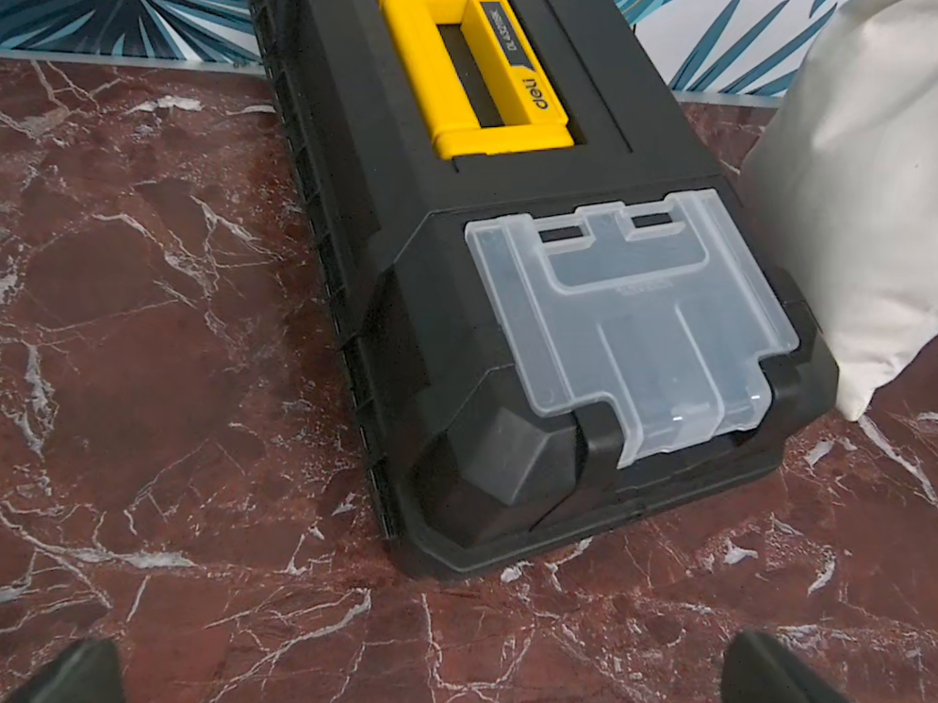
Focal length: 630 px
Compared with the jaws, is the labelled toolbox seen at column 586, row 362 on the left or the right?
(A) left
(B) right
(B)
tcp to the labelled toolbox along the approach axis, how far
(A) 4.1 cm
(B) 7.7 cm
(C) 14.4 cm
(C)
